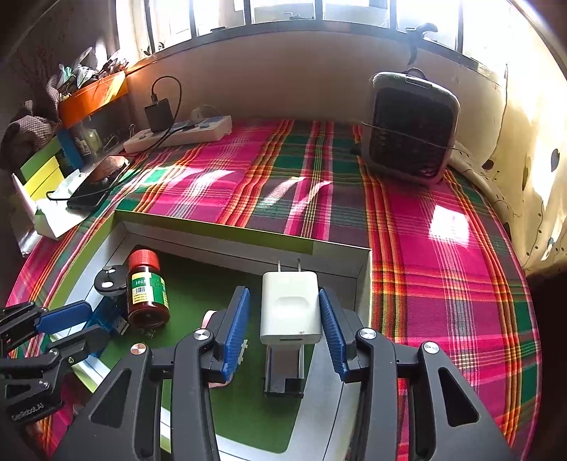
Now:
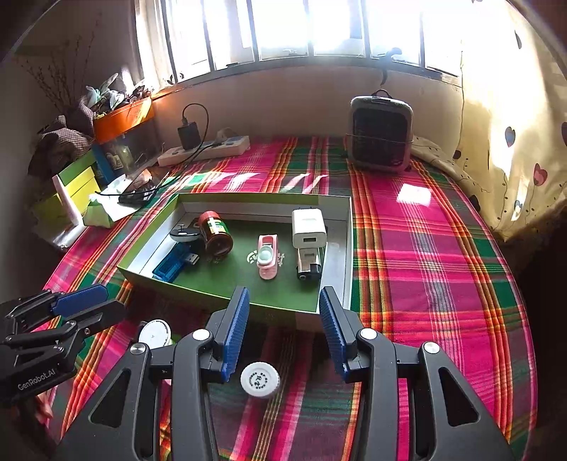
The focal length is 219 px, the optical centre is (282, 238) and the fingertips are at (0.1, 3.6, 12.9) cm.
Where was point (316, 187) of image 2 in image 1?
[313, 203]
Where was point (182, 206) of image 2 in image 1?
[122, 226]
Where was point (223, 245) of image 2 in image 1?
[155, 318]
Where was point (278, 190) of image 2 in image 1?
[254, 204]
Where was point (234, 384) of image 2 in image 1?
out of view
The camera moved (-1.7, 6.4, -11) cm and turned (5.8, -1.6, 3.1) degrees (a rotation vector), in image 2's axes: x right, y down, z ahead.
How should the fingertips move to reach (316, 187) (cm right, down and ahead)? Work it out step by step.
Match in image 1: (313, 203)
Lens distortion: small
Without the rotation = (313, 203) rotated by (-5.8, 1.6, -3.1) degrees = (318, 224)
Disparity in y = 224 - 187 = 37 px
Pixels from centre = 224 - 238 = -14 px
Depth = (focal length × move down - pixels from centre × move ahead) / disparity = (219 × 6.4 - (-14) × (-11)) / 37 = (1401.6 - 154) / 37 = 1247.6 / 37 = 33.7 cm
Right of the camera ≈ 5.5 cm
Down from the camera ≈ -8.0 cm
Offset = (right, down, depth) - fingertips = (5.5, -8.0, 33.7) - (0.1, 3.6, 12.9) = (5.4, -11.6, 20.8) cm
Would closing now pinch that exact spot? no
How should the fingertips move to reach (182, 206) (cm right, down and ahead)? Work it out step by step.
Match in image 1: (122, 226)
Lens distortion: too large to triangulate
Depth ≈ 30.7 cm
Right of the camera ≈ -15.2 cm
Down from the camera ≈ -4.7 cm
Offset = (right, down, depth) - fingertips = (-15.2, -4.7, 30.7) - (0.1, 3.6, 12.9) = (-15.3, -8.3, 17.8) cm
Would closing now pinch that exact spot? no
